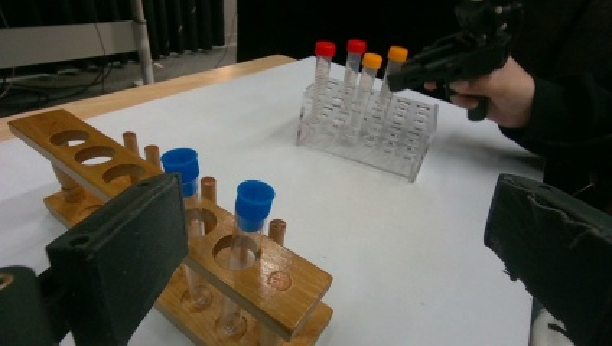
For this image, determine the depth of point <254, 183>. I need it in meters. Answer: 0.138
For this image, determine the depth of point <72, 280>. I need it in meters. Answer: 0.053
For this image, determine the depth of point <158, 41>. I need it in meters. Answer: 2.187
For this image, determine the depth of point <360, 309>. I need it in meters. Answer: 0.230
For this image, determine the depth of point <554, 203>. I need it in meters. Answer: 0.069
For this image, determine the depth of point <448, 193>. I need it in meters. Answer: 0.366
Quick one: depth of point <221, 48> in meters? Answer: 2.665
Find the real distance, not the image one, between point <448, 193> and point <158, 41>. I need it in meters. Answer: 2.380
